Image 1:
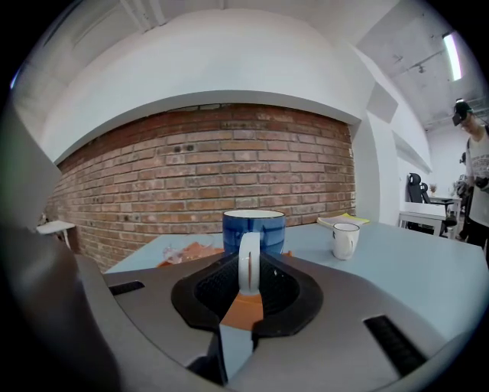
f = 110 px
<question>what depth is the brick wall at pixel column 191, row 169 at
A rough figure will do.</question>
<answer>It's 534 millimeters away.</answer>
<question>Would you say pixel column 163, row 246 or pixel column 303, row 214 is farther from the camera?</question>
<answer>My answer is pixel column 303, row 214.</answer>
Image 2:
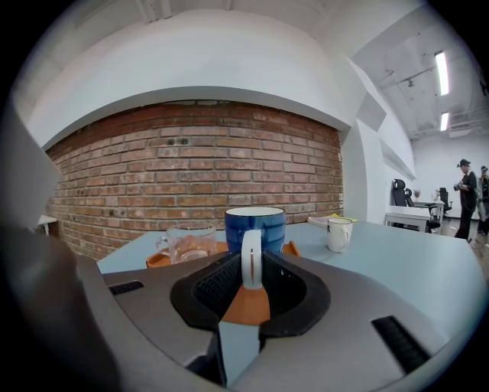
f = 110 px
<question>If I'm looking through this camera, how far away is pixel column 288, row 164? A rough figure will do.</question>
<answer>Approximately 624 millimeters.</answer>
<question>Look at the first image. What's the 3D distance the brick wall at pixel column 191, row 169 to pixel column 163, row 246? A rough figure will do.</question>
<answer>Roughly 376 millimeters in a straight line.</answer>
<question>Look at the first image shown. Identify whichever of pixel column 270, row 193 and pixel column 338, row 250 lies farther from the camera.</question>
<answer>Pixel column 270, row 193 is deeper.</answer>
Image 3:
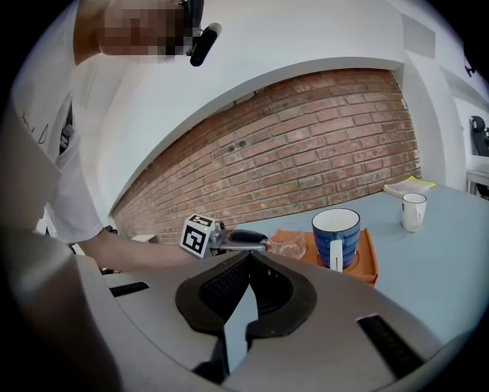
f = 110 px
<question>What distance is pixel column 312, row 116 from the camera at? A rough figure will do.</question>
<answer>I'd estimate 451 millimeters.</answer>
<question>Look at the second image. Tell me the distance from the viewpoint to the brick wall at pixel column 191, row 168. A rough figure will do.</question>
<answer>Somewhere near 511 millimeters.</answer>
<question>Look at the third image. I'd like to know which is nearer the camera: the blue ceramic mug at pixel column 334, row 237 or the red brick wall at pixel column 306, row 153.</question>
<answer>Closer: the blue ceramic mug</answer>
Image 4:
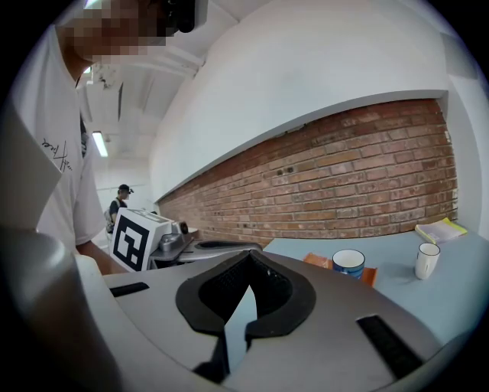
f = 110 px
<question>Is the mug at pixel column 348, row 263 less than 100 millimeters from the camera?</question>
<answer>no</answer>
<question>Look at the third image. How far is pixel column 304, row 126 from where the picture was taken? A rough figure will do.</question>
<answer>Roughly 476 millimeters from the viewpoint.</answer>
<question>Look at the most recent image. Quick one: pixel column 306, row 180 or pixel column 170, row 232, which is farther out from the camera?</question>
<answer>Pixel column 306, row 180 sits farther back.</answer>
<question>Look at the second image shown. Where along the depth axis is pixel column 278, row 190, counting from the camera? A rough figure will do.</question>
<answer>Approximately 611 millimeters.</answer>
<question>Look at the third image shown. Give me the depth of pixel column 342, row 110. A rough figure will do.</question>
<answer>Depth: 394 millimeters.</answer>
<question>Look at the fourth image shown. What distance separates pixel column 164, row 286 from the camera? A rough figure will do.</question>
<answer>It's roughly 48 millimeters from the lens.</answer>
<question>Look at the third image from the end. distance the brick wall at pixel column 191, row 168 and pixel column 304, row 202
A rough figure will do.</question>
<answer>Somewhere around 643 millimeters.</answer>
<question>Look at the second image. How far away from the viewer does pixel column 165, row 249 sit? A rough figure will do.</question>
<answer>It's about 166 millimeters away.</answer>
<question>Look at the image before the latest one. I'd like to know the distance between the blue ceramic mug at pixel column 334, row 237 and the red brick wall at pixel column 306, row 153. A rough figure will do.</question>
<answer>I'd say 480 millimeters.</answer>
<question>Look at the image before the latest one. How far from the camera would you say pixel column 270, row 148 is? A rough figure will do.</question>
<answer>I'd estimate 553 millimeters.</answer>
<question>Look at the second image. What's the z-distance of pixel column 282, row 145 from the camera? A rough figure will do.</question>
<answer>Somewhere near 615 millimeters.</answer>
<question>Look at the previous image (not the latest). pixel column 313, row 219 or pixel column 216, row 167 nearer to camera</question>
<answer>The nearer one is pixel column 313, row 219.</answer>
